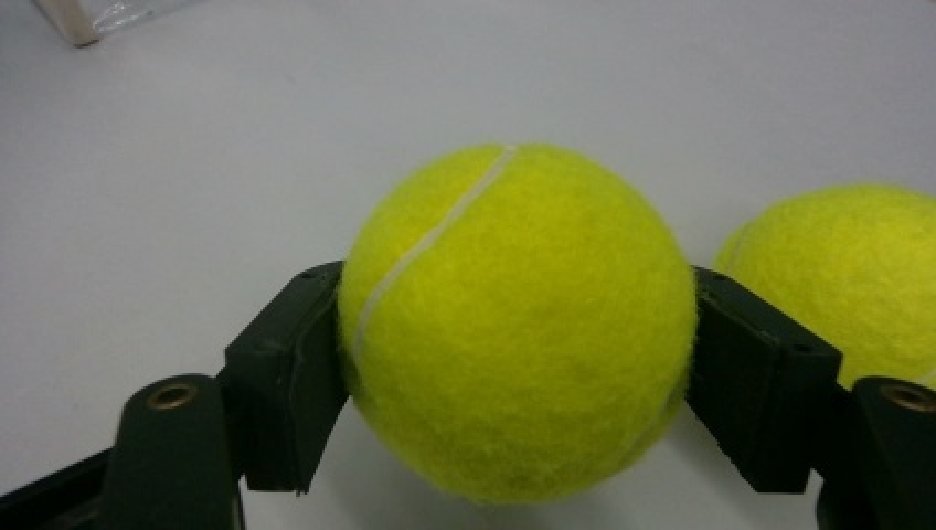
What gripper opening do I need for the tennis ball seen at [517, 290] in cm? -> 5.7 cm.
